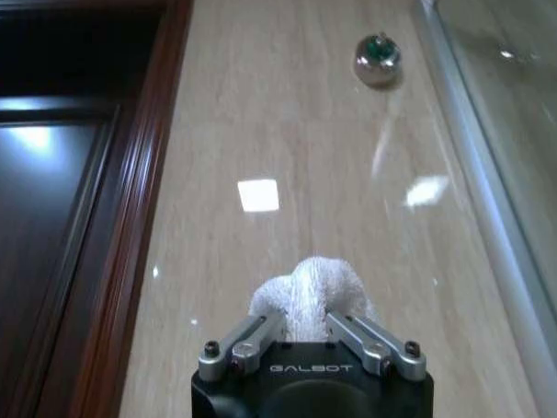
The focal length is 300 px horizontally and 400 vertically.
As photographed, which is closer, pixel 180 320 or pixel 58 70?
pixel 180 320

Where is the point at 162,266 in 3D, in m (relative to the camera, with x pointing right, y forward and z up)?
(-0.157, 0.405, -0.058)

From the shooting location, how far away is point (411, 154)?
1.489 feet

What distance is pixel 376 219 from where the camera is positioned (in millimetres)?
412

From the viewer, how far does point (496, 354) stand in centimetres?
33.1

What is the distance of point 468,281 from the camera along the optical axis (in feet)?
1.208

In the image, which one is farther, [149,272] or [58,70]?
[58,70]

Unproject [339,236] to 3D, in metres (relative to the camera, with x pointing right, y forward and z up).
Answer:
(0.084, 0.407, -0.028)

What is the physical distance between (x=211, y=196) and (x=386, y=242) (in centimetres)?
25.4

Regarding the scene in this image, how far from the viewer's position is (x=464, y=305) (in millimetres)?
356

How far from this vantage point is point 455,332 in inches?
13.56

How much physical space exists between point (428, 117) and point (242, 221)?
328mm

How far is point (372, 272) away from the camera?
0.383m

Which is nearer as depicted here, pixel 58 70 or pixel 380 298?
pixel 380 298

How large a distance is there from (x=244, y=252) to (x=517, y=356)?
1.102ft

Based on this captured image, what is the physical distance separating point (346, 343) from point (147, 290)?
1.056ft

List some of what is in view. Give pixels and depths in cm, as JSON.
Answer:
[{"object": "glossy wall", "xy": [258, 194], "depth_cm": 44.2}]

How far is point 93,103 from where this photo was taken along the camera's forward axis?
64.9 centimetres
